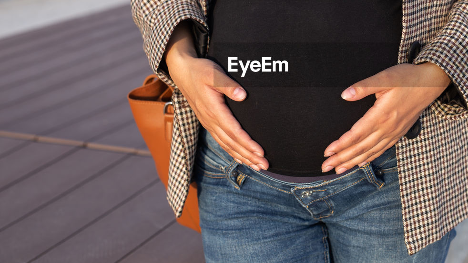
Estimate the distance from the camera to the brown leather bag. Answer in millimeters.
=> The camera is 1280 millimeters from the brown leather bag.
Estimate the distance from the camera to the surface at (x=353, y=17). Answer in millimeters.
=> The camera is 1095 millimeters from the surface at (x=353, y=17).
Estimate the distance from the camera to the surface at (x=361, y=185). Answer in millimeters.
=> The camera is 1133 millimeters from the surface at (x=361, y=185).
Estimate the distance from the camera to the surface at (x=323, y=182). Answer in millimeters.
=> The camera is 1122 millimeters from the surface at (x=323, y=182).
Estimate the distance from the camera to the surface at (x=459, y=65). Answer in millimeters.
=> The camera is 1100 millimeters from the surface at (x=459, y=65).
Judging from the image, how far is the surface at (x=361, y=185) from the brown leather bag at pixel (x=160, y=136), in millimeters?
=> Roughly 304 millimeters.
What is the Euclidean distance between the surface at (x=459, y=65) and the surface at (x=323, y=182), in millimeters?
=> Straight line: 210 millimeters.
